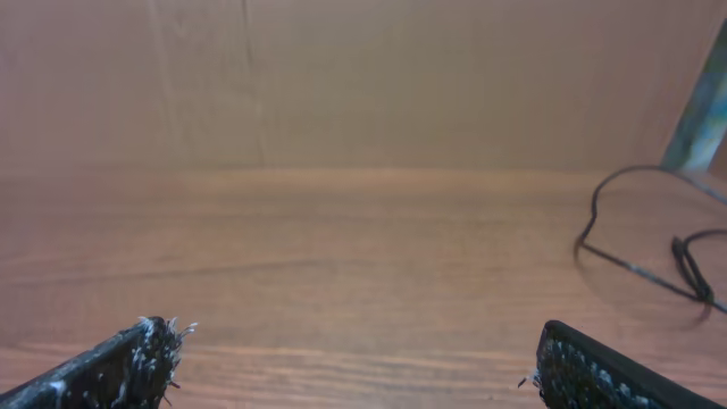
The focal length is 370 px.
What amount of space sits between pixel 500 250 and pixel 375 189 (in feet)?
0.686

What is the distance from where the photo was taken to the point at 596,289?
361 millimetres

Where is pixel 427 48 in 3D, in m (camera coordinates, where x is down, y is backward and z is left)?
(-0.227, -0.541, -0.099)

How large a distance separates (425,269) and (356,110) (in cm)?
30.3

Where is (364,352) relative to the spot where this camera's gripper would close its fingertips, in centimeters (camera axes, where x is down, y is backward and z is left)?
(8.7, -20.3, -0.3)

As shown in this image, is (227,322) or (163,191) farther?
(163,191)

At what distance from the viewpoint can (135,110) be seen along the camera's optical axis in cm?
59.7

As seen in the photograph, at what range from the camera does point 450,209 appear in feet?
1.642

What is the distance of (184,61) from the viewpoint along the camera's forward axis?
0.560 m

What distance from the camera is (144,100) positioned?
589mm

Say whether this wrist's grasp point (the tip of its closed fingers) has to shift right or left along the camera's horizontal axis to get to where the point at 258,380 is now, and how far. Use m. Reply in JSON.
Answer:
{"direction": "left", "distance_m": 0.077}

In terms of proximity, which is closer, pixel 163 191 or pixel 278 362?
pixel 278 362

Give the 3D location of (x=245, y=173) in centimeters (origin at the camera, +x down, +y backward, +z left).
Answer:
(-4.9, -61.3, 19.0)

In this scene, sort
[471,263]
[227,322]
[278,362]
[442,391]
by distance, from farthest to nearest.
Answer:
[471,263], [227,322], [278,362], [442,391]

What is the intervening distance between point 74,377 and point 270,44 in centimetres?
55.6

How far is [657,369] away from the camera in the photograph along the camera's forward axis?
0.282 meters

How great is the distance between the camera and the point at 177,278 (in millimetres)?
379

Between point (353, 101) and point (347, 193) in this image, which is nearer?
point (347, 193)

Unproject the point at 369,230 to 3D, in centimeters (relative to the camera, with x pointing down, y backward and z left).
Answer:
(3.4, -45.9, -1.2)

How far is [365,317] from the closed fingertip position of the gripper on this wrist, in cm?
24.6

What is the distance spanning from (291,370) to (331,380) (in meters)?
0.032

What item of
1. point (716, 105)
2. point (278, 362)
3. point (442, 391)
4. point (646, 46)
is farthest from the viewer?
point (716, 105)

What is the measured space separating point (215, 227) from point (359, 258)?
19.3 centimetres

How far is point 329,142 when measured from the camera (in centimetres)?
61.3

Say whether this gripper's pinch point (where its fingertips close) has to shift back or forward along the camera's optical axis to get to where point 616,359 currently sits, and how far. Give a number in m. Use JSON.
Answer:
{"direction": "back", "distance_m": 0.023}

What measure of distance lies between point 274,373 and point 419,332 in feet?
0.406

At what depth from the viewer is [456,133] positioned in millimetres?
600
